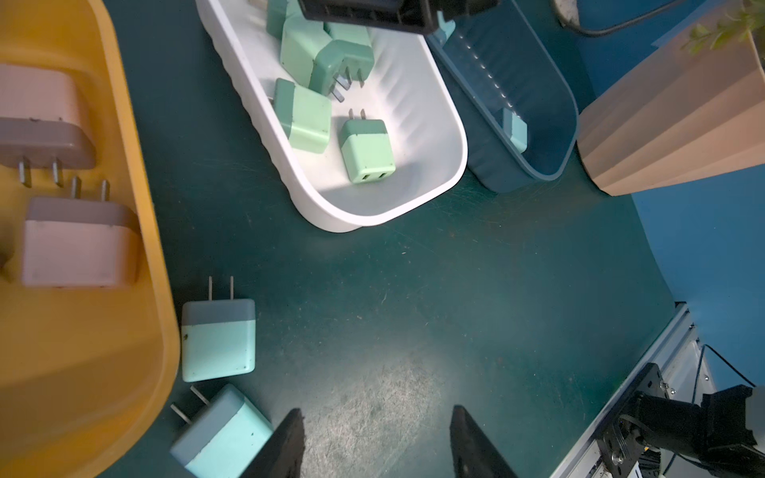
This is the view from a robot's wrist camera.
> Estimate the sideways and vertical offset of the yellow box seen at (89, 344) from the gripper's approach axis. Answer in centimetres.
left by 16.8 cm; down by 2.5 cm
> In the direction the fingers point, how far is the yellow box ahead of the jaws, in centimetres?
5.5 cm
